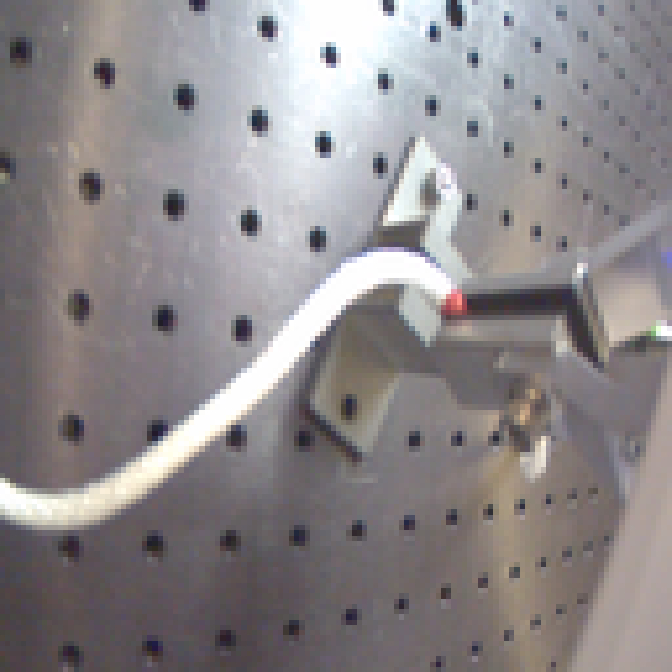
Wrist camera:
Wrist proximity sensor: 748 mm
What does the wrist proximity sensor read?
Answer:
The wrist proximity sensor reads 748 mm.
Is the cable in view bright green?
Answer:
No, the cable is white.
Is the surface at (x=343, y=443) at less than 9.8 cm from the camera? Yes or no?
Answer:
No
closer to camera: the surface at (x=97, y=328) or the spot at pixel (x=396, y=328)? Answer in a sentence.
Answer:
Of the spot at pixel (x=396, y=328) and the surface at (x=97, y=328), the one nearer the lens is the surface at (x=97, y=328).
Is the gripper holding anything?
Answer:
I can't tell for sure, because no gripper fingers are clearly visible in this blurry view.
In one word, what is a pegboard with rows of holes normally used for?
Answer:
Mounting
